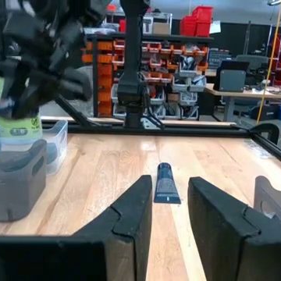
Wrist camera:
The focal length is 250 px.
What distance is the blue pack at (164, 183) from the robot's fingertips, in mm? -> 346
